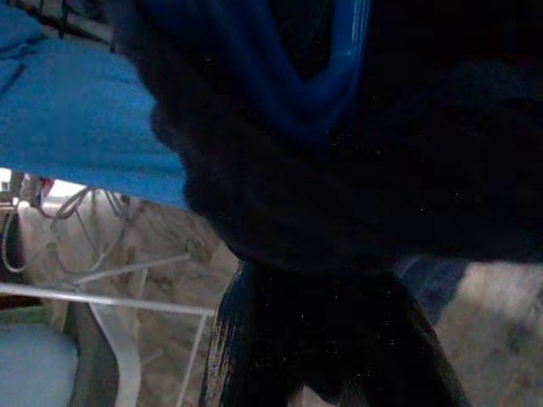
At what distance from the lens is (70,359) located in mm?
821

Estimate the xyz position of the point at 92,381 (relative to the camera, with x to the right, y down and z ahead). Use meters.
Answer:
(-0.410, 0.393, 0.762)

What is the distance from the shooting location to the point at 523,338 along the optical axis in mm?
617

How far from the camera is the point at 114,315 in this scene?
0.81 meters

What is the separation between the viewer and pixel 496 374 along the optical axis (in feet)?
2.10

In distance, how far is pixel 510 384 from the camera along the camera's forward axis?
2.057ft

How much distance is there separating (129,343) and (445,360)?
31.93 inches

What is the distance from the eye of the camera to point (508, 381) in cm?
62.8

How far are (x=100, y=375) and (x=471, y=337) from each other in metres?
0.77

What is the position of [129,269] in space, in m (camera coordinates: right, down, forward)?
(-0.431, 0.187, 1.010)

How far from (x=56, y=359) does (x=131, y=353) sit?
0.736 ft

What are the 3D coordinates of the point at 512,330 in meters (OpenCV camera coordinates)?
(0.433, 0.228, 0.629)

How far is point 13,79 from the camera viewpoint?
59.3 centimetres

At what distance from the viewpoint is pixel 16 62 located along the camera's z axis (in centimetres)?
60.7

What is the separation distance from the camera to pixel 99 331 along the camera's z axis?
2.504ft
